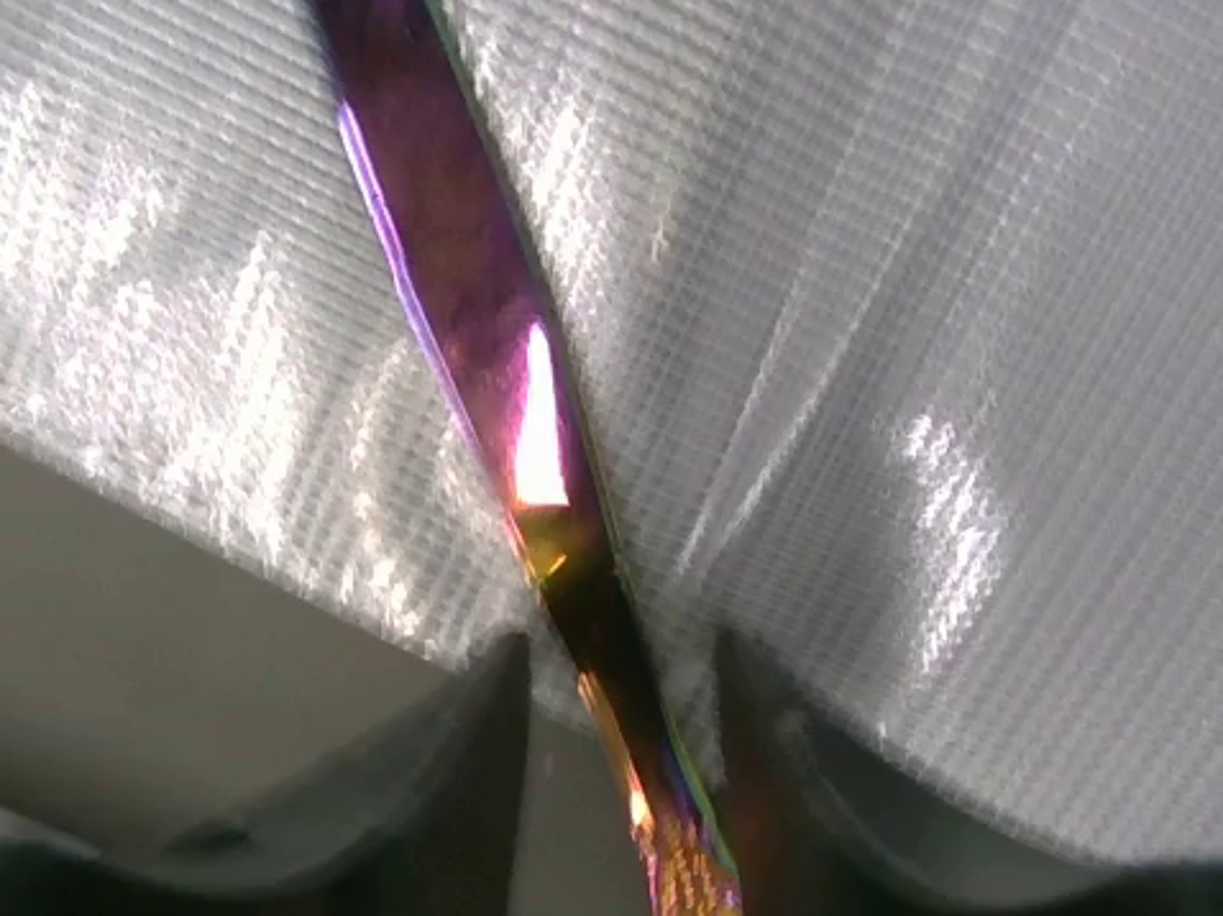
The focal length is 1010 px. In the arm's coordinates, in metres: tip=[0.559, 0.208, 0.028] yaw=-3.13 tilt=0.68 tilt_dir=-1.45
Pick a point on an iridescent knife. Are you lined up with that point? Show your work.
Iridescent knife: pixel (477, 300)
Spot straight below the gripper: (626, 646)
Gap right in the picture ≈ -0.020 m
Gap up in the picture ≈ 0.051 m
Picture right, in the arm's axes = (cos(yaw), sin(yaw)) = (cos(-3.13), sin(-3.13)) = (-1.000, -0.012)
Picture up, in the arm's axes = (-sin(yaw), cos(yaw)) = (0.012, -1.000)
Move = gap right · picture right + gap up · picture up = -0.020 · (-1.000, -0.012) + 0.051 · (0.012, -1.000) = (0.021, -0.051) m
Goal = tip + move = (0.559, 0.208) + (0.021, -0.051) = (0.580, 0.157) m
Distance to move = √(0.021² + (-0.051)²) = 0.055 m
Lined up (within 0.02 m)? 0.055 ≥ 0.02, so no
